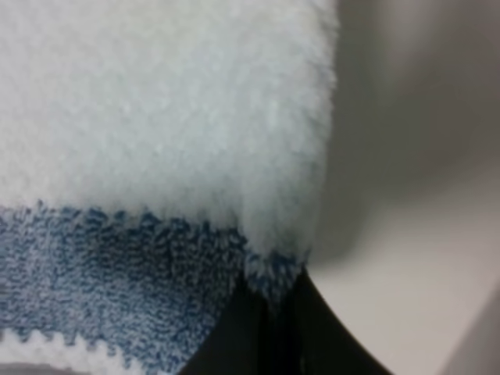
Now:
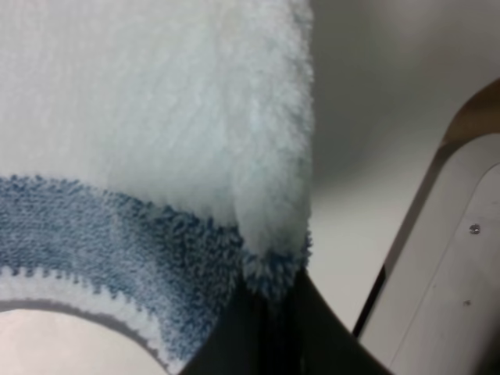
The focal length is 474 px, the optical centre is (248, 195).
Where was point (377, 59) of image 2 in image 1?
out of view
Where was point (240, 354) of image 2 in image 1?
on the gripper
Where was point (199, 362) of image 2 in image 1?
on the gripper
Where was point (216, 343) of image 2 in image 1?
on the gripper
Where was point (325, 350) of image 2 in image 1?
on the gripper
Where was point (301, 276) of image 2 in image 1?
on the gripper
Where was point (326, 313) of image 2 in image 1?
on the gripper
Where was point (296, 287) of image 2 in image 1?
on the gripper
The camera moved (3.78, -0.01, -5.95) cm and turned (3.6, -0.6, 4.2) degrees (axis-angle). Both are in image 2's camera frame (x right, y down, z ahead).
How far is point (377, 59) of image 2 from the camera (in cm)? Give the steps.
Match in image 1: out of view, so can't triangulate
Depth by eye ≈ 23.0 cm
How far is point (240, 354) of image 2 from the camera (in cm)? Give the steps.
Match in image 1: it moves with the camera, so can't triangulate
Depth by eye ≈ 8.7 cm
